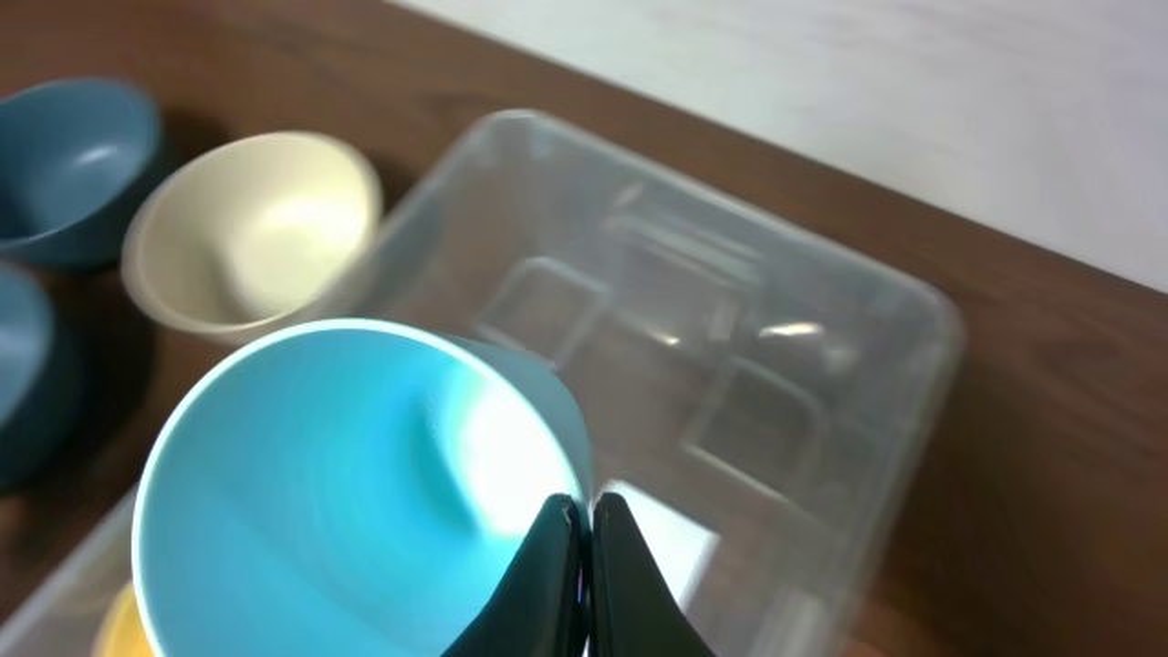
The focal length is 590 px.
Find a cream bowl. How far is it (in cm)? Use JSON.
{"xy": [252, 229], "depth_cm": 46.2}
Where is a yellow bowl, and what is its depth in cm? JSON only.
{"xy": [115, 626], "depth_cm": 24.8}
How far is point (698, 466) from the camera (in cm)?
38.3
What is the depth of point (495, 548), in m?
0.16
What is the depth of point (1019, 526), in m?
0.36
